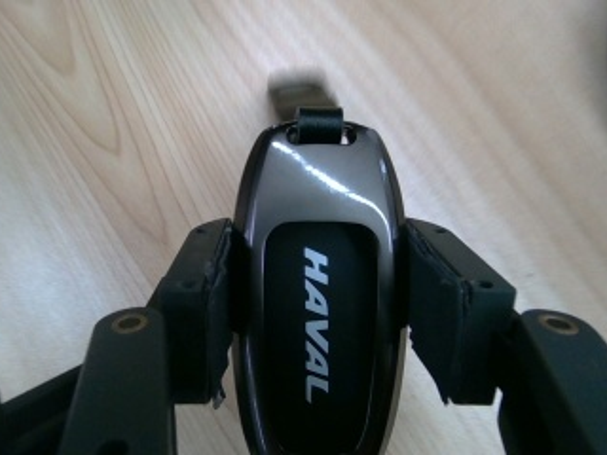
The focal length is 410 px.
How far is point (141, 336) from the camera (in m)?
0.063
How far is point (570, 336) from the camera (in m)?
0.061
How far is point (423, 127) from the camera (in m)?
0.154
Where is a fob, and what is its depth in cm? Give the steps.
Location: (319, 313)
Edge pixels: (236, 280), (399, 280)
Size in pixels = 399 − 236 = 163 px
True size ≈ 3.3 cm
Depth = focal length × true size / size in pixels = 410 × 3.3 / 163 = 8.3 cm
